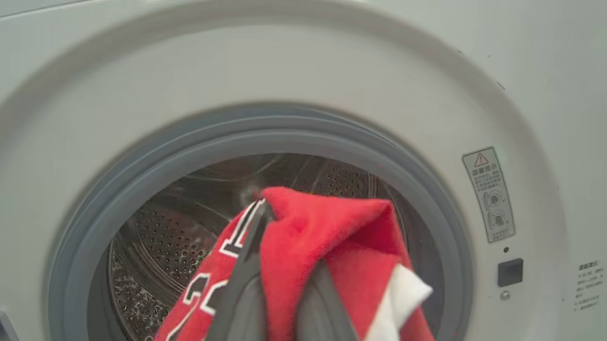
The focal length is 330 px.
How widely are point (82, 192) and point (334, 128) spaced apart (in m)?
0.165

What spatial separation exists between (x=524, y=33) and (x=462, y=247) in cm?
15.4

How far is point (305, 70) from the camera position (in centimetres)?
19.8

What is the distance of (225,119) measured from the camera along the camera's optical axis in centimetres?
19.7

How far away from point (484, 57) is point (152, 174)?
22.0 cm

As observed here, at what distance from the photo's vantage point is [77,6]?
16.0 cm

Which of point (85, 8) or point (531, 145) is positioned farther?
point (531, 145)

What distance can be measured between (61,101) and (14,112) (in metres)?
0.027

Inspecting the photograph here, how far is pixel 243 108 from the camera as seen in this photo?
19.8 cm

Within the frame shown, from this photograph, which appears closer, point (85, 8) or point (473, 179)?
point (85, 8)

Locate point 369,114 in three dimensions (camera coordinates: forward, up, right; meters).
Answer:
(0.214, 0.036, 0.043)

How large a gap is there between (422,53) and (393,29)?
0.084ft

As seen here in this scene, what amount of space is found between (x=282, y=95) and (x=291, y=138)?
2.7 cm

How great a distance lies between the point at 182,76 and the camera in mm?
186

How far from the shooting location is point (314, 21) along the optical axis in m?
0.191

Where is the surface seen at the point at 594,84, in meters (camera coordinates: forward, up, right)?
(0.220, 0.057, 0.192)

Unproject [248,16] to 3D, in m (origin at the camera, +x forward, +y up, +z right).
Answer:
(0.183, 0.090, -0.032)

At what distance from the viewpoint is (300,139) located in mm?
204

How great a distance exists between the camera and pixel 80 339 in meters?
0.218

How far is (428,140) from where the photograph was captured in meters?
0.228
